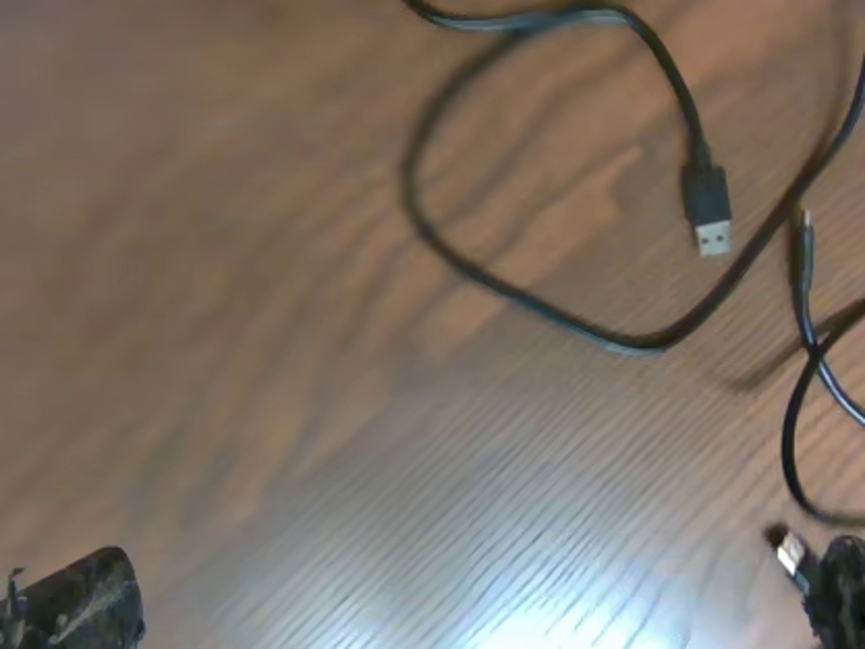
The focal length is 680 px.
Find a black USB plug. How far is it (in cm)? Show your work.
Pixel: (704, 177)
Edge pixels: (701, 169), (715, 253)
Size in pixels = sqrt((715 - 701)^2 + (253 - 169)^2) = 85 px
Physical size ≈ 3.4 cm
Depth = focal length * physical size / size in pixels = 680 * 3.4 / 85 = 27.2 cm
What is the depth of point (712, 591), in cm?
29.5
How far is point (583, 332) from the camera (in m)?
0.271
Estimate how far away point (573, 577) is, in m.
0.288
